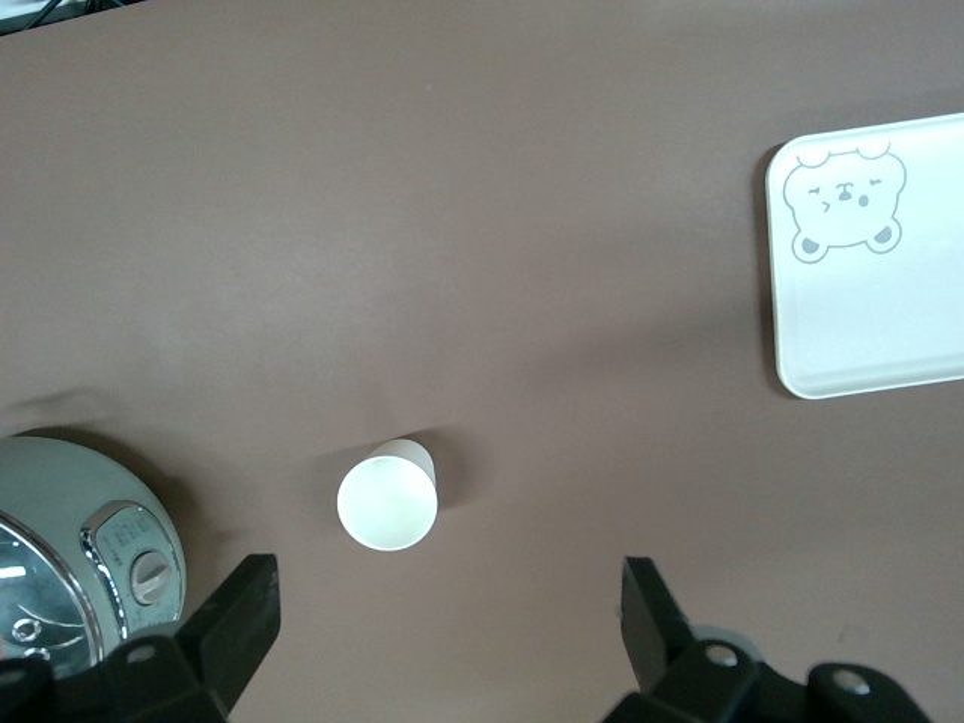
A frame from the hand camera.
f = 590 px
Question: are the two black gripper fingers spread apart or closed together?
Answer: they're spread apart.

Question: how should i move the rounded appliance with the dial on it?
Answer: hold its body, avoid the dial

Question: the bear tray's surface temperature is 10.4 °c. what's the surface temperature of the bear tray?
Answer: 10.4 °c

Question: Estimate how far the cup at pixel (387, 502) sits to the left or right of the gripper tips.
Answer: 6.6 cm left.

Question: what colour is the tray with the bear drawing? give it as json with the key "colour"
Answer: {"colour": "white"}

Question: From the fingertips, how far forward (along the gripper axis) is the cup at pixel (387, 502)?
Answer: 28.0 cm.

